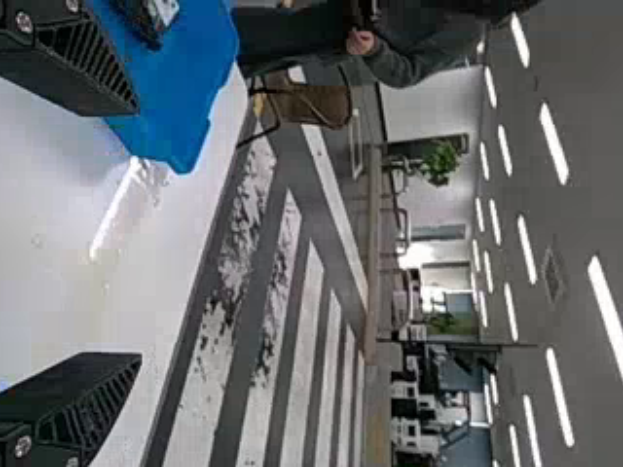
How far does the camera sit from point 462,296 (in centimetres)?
1172.9

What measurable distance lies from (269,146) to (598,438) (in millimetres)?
4641

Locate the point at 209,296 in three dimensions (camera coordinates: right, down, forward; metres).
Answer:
(-0.538, 0.331, 2.195)

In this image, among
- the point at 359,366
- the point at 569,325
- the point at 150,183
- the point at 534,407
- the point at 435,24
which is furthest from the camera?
the point at 534,407

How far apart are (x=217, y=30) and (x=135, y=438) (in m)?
0.618

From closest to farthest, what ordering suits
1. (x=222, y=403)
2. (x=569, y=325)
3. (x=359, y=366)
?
(x=222, y=403) → (x=569, y=325) → (x=359, y=366)

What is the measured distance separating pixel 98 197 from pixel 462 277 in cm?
1179.3

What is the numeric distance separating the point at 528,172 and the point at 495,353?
293.5 centimetres

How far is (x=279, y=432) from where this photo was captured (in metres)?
3.016

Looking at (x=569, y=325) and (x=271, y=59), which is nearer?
(x=271, y=59)

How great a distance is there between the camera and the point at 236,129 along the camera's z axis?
2.816 feet

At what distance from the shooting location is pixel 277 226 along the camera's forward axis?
3.257m

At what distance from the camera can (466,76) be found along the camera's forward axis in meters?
9.303

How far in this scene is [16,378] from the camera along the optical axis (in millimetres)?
373

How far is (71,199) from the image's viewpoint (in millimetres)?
441

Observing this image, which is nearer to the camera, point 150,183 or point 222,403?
point 150,183

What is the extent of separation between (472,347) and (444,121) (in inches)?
213.61

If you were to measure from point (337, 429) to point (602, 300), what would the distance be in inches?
118.59

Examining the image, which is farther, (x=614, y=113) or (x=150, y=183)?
(x=614, y=113)

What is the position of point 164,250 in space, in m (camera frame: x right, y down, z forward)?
(-0.212, 0.024, 0.599)

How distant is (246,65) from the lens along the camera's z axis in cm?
147.8

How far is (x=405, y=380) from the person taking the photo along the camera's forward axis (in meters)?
9.175

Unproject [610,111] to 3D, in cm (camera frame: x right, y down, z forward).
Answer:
(277.1, -113.4, 400.5)
